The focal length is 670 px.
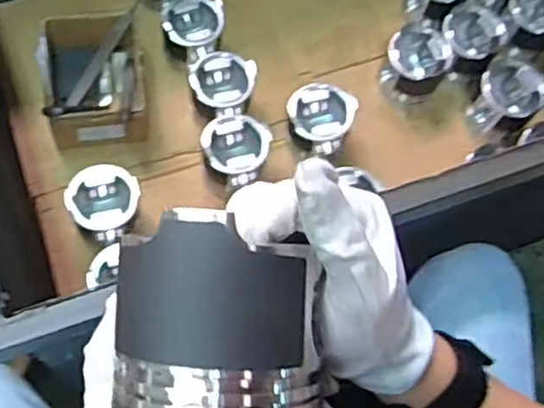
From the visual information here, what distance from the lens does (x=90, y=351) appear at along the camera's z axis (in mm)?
341

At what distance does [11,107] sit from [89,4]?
0.228 metres

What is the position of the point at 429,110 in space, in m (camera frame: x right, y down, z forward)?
(0.259, -0.156, 1.147)

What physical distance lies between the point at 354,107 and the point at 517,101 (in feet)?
0.886

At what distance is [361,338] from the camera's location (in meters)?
0.305

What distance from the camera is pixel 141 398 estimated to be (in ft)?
0.971

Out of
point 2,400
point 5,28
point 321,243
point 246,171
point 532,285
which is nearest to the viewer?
point 321,243

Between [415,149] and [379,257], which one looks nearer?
[379,257]

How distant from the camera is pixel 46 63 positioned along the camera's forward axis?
3.194 ft

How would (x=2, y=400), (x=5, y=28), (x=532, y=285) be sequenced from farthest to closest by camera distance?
(x=532, y=285) > (x=5, y=28) > (x=2, y=400)

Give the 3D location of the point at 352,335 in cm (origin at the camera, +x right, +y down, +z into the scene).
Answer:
(3.5, 5.8, 30.5)

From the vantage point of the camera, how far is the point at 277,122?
3.657 feet

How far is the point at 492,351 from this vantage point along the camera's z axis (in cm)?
70.8

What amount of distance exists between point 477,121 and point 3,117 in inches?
29.92

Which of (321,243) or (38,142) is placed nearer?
(321,243)

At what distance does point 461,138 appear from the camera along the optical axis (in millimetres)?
1138

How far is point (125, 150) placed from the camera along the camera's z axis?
1.064 m

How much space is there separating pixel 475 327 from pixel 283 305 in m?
0.472

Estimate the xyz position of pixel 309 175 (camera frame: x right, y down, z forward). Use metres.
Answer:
(0.015, -0.012, 0.274)

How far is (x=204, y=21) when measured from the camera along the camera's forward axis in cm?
108.4

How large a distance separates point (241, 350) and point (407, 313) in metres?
0.088

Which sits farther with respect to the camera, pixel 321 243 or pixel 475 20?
pixel 475 20

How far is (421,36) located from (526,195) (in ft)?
1.115
